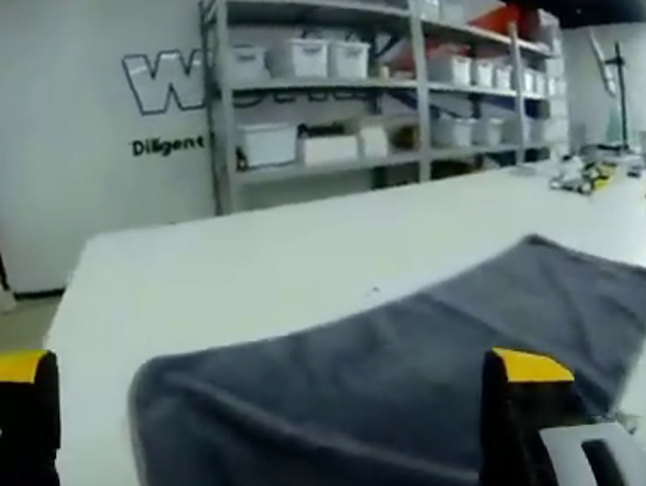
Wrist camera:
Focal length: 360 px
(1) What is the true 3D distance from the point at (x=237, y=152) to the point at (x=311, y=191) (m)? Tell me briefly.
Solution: Around 0.76 m, point to point.
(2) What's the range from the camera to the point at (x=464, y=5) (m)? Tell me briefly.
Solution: It's roughly 3.37 m from the lens.
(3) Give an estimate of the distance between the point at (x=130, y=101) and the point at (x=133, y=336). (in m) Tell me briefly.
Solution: It's about 2.27 m.
